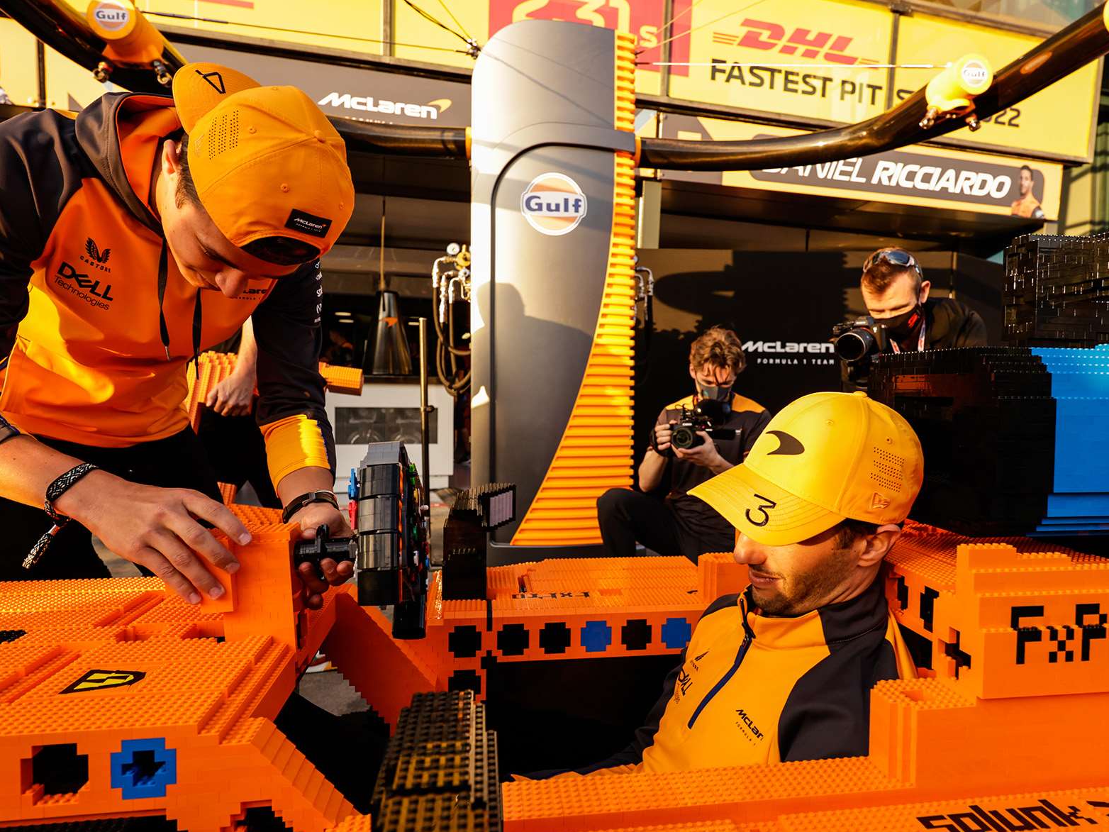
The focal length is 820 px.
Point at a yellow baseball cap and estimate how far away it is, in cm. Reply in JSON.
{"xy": [822, 471], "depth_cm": 92.4}
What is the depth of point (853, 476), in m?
0.918
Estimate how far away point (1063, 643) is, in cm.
72.2
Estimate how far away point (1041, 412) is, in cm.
84.5
